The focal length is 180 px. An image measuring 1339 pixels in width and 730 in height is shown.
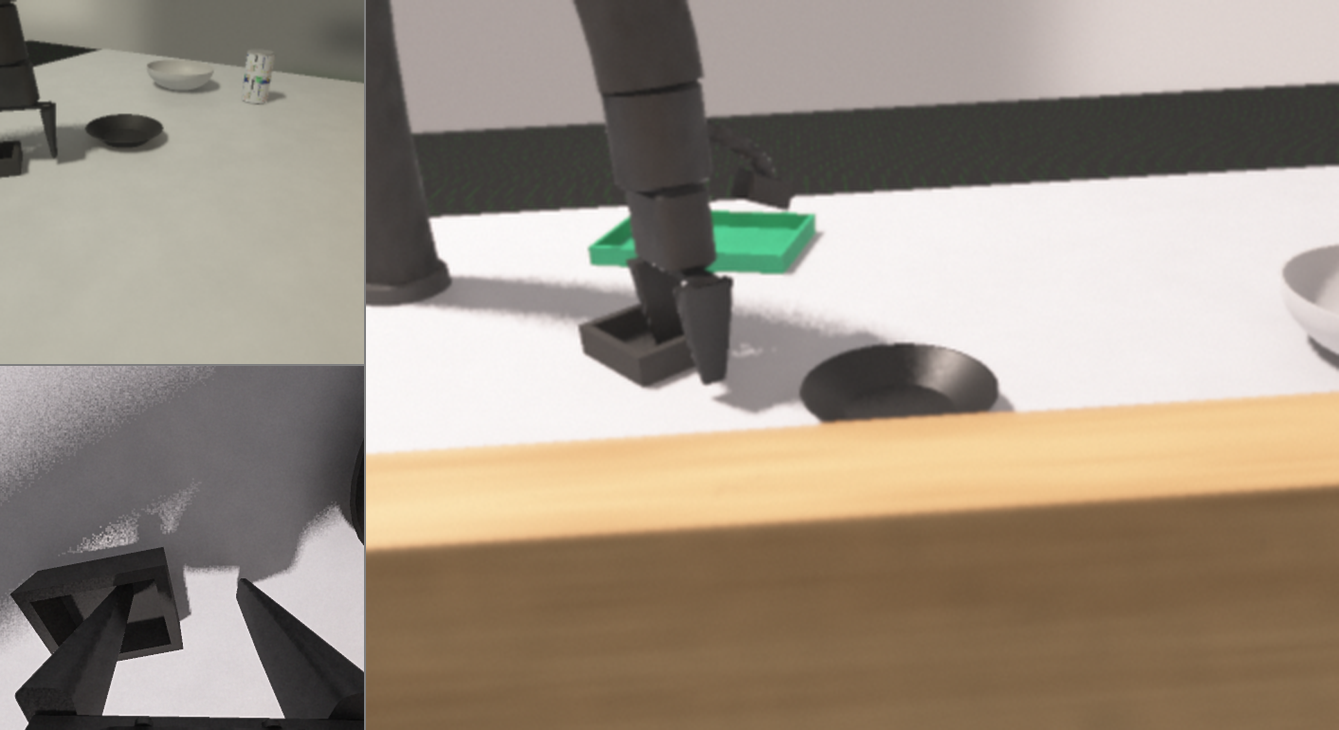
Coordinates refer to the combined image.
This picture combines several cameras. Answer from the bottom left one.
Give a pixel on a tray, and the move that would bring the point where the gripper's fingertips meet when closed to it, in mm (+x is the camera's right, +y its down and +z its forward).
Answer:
(100, 575), offset (-50, -14, -31)

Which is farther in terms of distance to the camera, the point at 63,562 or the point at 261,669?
the point at 261,669

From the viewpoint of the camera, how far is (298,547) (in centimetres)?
14.0

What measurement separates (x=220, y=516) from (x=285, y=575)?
0.077 meters

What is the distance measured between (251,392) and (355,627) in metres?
0.227

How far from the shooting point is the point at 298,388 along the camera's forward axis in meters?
0.099

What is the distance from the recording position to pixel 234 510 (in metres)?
0.122

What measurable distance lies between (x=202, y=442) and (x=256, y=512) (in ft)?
0.188

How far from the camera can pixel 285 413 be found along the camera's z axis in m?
0.103

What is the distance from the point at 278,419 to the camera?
0.339ft

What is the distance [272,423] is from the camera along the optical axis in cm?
10.4

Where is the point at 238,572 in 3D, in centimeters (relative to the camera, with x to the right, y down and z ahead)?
(4.4, 1.9, 14.2)

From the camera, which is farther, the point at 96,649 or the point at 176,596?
the point at 176,596

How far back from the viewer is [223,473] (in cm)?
11.1

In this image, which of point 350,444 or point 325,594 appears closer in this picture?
point 350,444

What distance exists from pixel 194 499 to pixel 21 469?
0.102m

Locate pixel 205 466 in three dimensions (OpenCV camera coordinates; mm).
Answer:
(14, -49, 108)

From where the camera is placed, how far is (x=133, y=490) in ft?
0.356
